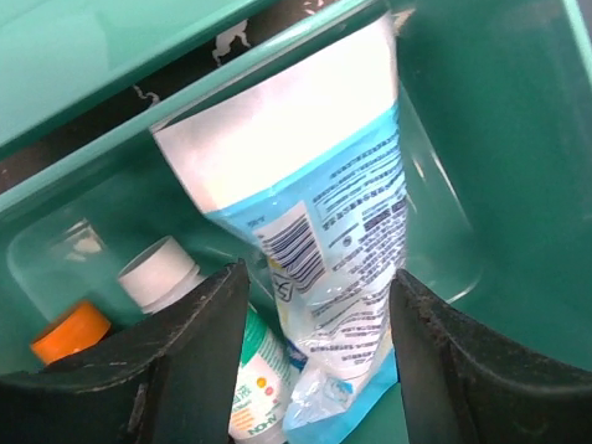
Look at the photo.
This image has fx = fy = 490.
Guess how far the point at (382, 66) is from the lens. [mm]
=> From the lens, the point at (382, 66) is about 145mm away.
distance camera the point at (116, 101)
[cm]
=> In this image, the depth of the point at (116, 101) is roughly 21.5cm.
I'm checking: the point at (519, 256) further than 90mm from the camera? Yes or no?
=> yes
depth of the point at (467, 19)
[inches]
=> The point at (467, 19) has a depth from the camera of 6.0in.
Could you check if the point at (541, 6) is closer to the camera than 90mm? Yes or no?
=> no
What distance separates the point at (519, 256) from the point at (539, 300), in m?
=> The Euclidean distance from the point at (519, 256) to the point at (539, 300) measures 0.022m.
